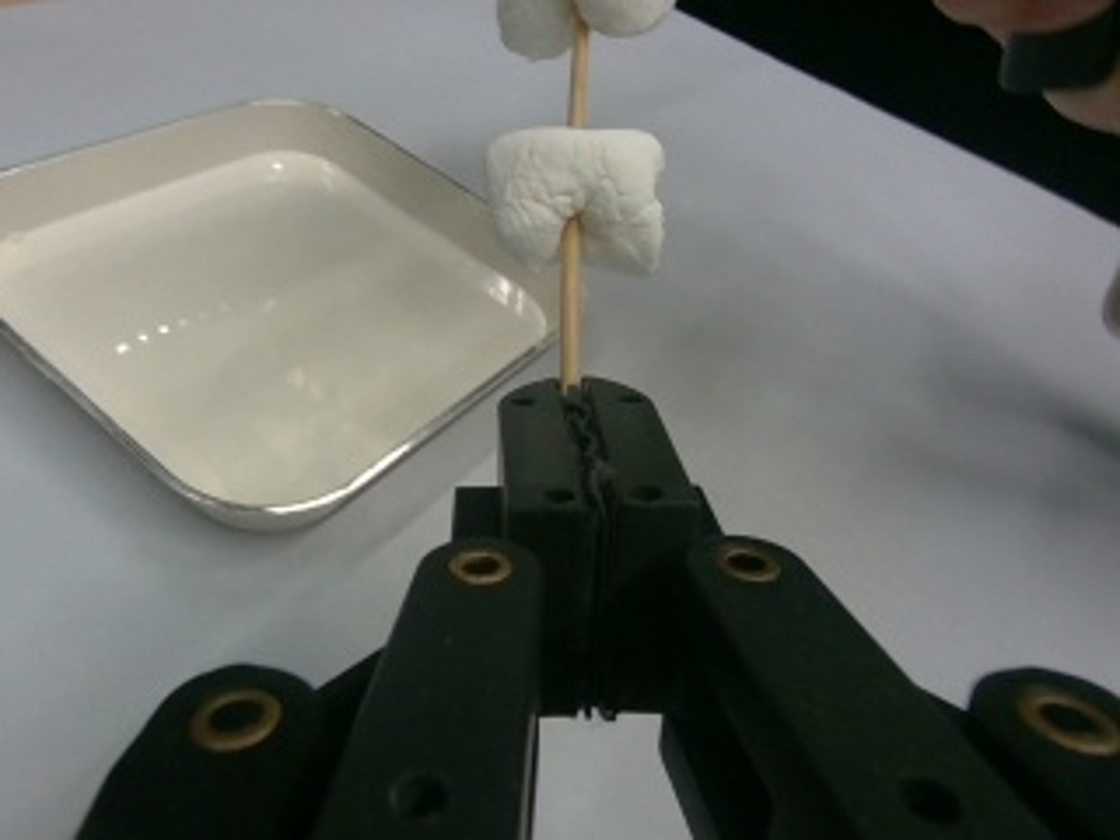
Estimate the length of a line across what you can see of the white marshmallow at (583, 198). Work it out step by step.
Real span: about 2.8 cm
Edges: (493, 194), (657, 202)
Span in the image = sqrt((657 - 493)^2 + (202 - 194)^2) = 164 px
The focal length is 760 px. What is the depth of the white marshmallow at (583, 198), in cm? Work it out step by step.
Distance = focal length * real span / span in the image = 760 * 2.8 / 164 = 13.0 cm
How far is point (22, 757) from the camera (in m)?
0.142
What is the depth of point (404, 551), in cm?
19.1
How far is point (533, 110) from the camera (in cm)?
36.6
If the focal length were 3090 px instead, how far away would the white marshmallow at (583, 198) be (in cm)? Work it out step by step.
Distance = focal length * real span / span in the image = 3090 * 2.8 / 164 = 52.8 cm
